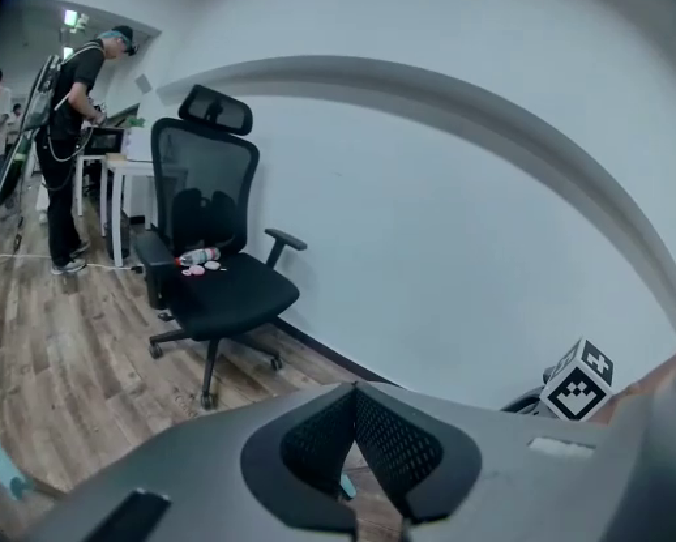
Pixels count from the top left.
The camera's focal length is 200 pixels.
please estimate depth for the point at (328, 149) 88.1 centimeters
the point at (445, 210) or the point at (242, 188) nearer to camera the point at (445, 210)
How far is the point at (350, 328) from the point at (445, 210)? 76.1 centimeters
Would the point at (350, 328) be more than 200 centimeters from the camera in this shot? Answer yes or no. no
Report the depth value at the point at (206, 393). 65.5 centimeters
